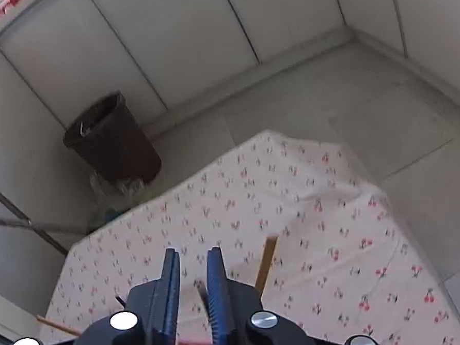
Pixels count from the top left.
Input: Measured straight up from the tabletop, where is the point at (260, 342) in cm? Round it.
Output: about 27 centimeters
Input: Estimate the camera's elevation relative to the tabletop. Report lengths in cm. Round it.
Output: about 35 centimeters
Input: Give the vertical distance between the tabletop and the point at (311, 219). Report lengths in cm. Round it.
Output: about 0 centimeters
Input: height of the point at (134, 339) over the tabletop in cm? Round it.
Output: about 29 centimeters
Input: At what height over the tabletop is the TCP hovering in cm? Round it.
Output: about 25 centimeters
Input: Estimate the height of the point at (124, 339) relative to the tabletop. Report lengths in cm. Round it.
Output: about 29 centimeters
